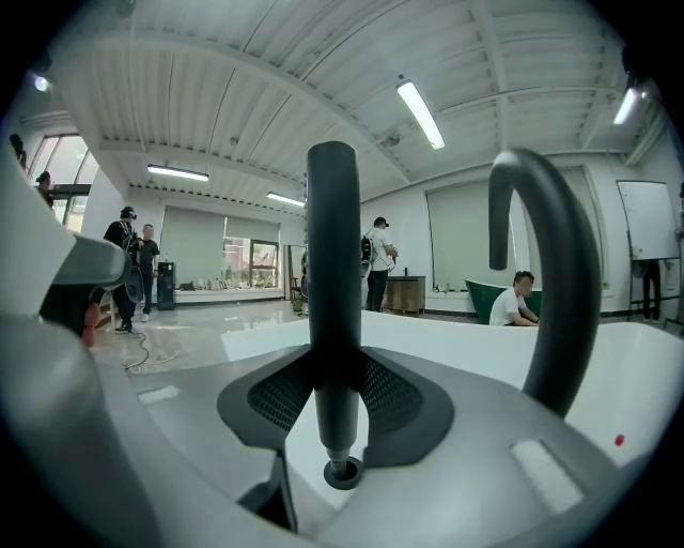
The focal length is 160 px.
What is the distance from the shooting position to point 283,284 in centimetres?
508.4

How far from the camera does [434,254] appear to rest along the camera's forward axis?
3101mm

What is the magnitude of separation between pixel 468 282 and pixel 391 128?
2.641 m

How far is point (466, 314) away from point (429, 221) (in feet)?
6.634

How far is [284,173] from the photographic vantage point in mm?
3075

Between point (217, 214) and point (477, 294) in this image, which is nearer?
point (477, 294)

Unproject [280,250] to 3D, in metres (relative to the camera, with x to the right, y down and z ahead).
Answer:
(-2.000, -0.603, 5.144)

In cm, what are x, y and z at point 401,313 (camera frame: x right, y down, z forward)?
(120.1, 87.2, 303.3)

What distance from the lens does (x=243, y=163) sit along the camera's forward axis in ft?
8.325

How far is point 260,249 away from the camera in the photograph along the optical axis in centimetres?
479.0

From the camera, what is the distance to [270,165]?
2.739 meters

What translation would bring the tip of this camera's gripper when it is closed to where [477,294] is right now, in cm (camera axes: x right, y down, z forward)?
(204.4, 33.1, 186.7)

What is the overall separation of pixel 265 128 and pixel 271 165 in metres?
0.931

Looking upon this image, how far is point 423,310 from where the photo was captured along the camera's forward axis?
302.8cm

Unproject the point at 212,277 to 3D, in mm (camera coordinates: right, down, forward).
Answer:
(-3666, 245, 3880)

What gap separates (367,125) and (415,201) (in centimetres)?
198.1

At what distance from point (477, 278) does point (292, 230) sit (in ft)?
17.358

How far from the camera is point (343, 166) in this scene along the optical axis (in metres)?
0.096

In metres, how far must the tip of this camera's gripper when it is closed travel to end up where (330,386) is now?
0.031

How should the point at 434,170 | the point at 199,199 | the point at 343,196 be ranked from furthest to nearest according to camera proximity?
the point at 199,199
the point at 434,170
the point at 343,196

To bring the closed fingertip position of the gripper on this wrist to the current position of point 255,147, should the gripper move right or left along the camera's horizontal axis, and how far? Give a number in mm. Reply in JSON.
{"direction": "left", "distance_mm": 1457}

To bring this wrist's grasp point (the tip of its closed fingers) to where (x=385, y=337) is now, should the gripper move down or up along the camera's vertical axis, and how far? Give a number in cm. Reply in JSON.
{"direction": "down", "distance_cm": 19.8}

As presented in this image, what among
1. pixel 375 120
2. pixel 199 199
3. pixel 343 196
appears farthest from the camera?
pixel 199 199

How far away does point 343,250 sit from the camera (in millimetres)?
97

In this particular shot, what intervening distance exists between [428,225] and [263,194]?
4152 millimetres

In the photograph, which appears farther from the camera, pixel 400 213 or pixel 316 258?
pixel 400 213

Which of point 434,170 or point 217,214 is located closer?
point 434,170
